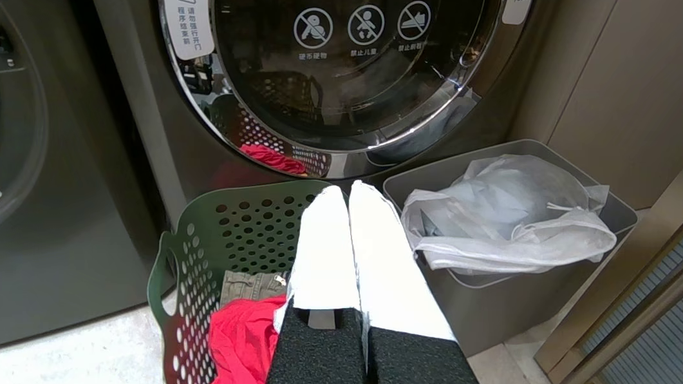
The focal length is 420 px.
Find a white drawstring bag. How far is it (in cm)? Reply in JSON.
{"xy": [512, 221], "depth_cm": 67.3}
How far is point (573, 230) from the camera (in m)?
0.596
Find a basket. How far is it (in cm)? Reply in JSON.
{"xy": [235, 234], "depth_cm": 79.6}
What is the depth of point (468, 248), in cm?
62.2
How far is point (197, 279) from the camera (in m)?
0.731
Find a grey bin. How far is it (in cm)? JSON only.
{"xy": [492, 304], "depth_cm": 70.4}
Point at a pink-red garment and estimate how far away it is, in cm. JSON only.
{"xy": [263, 154], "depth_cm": 69.4}
